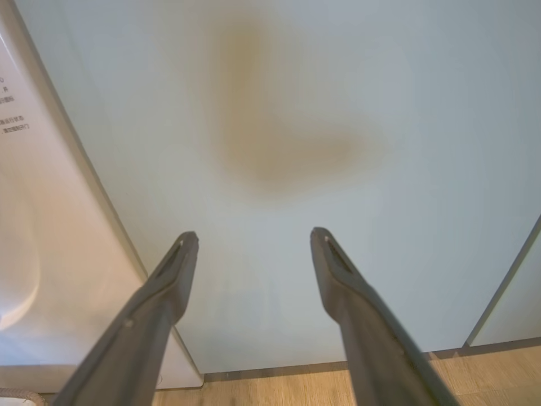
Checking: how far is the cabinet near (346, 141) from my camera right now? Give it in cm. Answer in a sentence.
From the viewpoint of this photo, the cabinet near (346, 141) is 22 centimetres away.
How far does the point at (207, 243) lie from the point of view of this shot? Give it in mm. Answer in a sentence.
The point at (207, 243) has a depth from the camera of 267 millimetres.
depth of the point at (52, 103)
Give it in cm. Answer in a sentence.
The point at (52, 103) appears at a camera distance of 18 centimetres.
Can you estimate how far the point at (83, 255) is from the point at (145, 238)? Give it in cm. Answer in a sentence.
The distance separating the point at (145, 238) and the point at (83, 255) is roughly 7 centimetres.
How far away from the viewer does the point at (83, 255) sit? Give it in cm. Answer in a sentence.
The point at (83, 255) has a depth from the camera of 26 centimetres.
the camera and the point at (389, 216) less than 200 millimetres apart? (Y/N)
N
